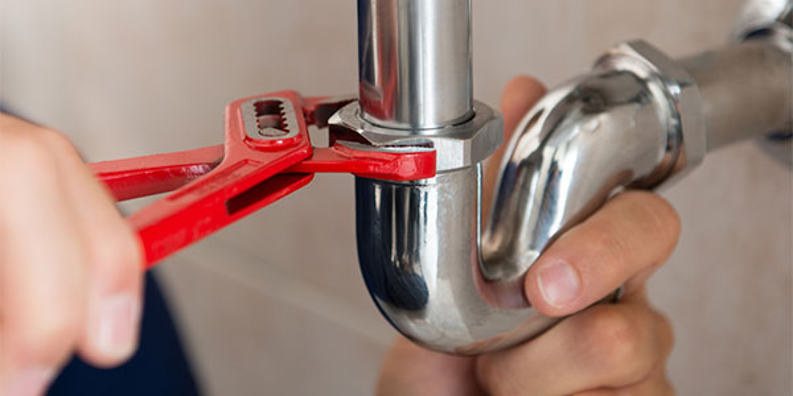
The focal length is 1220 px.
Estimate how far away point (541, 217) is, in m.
0.401
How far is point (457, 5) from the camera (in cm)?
34.1
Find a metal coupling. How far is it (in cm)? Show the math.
Pixel: (439, 139)
Opposite edges: (331, 128), (500, 141)
Size in pixels = √((500 - 331)² + (141 - 128)²) = 169 px
Physical size ≈ 4.8 cm
Depth = focal length × physical size / size in pixels = 1220 × 4.8 / 169 = 34.7 cm
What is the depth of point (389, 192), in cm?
35.2
